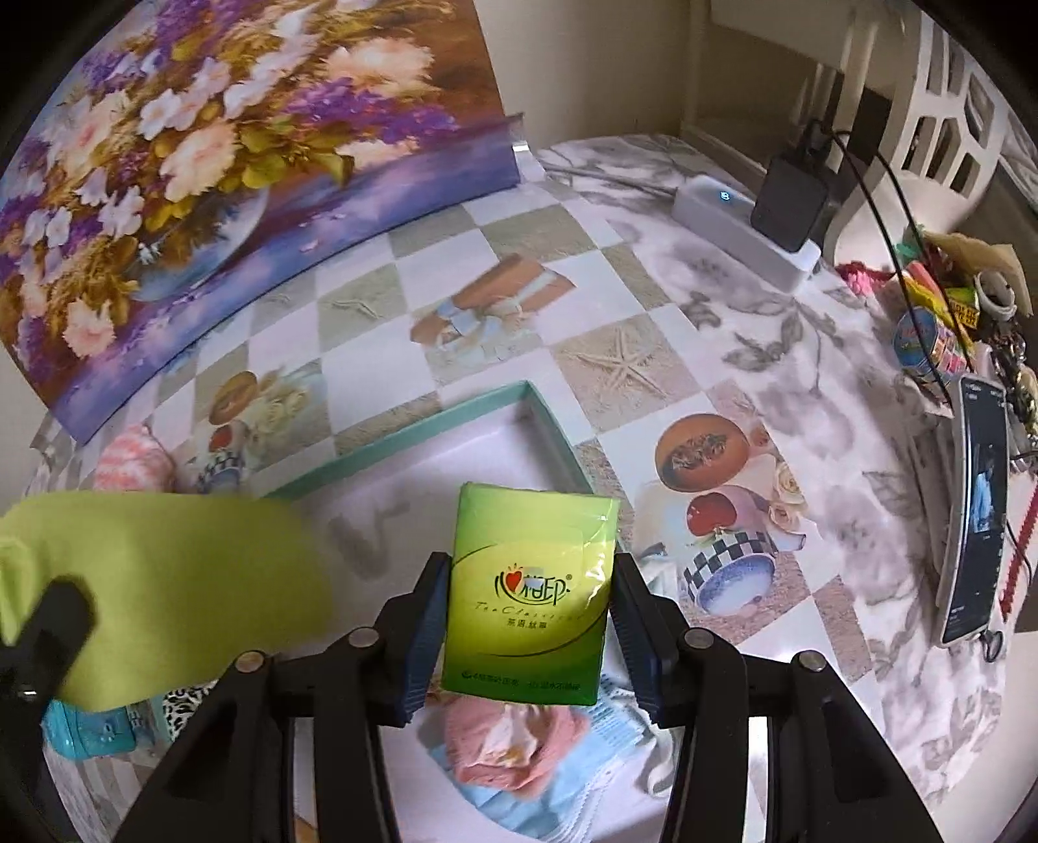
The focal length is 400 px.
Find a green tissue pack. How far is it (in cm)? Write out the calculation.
Pixel: (531, 572)
Edges: (450, 587), (608, 604)
Size in pixels = sqrt((608 - 450)^2 + (604 - 587)^2) = 159 px
Real size: about 4.4 cm
Depth = focal length * real size / size in pixels = 400 * 4.4 / 159 = 11.1 cm
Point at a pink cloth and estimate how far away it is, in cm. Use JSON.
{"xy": [499, 744], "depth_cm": 11.2}
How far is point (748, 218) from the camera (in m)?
0.215
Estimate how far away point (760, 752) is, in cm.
12.8
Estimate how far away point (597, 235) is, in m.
0.248
